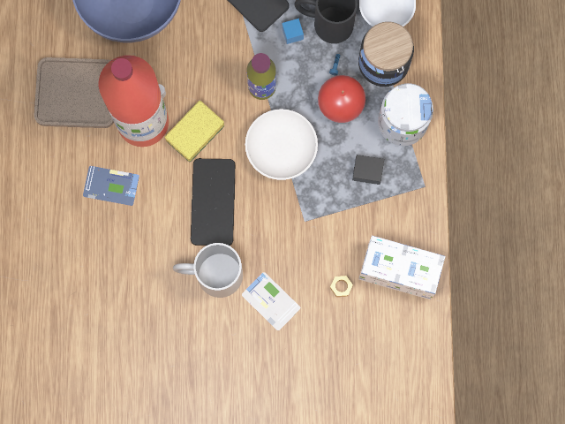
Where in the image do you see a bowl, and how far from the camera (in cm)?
[281, 144], 225.2 cm

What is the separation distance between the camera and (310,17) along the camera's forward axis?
90.45 inches

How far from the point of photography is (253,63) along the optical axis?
2137mm

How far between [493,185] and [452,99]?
0.226 meters

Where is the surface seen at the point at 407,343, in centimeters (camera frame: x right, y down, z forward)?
(20.4, 21.4, 219.9)

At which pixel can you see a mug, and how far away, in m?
(215, 269), 2.216 m

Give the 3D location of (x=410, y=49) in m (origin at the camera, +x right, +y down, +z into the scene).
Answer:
(0.208, -0.264, 2.183)

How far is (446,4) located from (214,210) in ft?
4.003

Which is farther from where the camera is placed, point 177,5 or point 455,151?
point 455,151

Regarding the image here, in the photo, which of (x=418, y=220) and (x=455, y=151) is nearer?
(x=418, y=220)

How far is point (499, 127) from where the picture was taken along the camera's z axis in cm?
317.0

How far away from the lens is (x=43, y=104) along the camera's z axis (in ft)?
7.441

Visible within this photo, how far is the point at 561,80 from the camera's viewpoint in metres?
3.191

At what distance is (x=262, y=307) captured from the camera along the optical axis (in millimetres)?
2208

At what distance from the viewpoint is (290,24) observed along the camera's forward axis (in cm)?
226.4

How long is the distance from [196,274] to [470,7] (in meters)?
1.381

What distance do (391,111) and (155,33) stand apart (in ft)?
1.348

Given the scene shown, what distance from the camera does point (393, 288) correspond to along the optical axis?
7.234 ft

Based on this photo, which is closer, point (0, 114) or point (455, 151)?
point (0, 114)
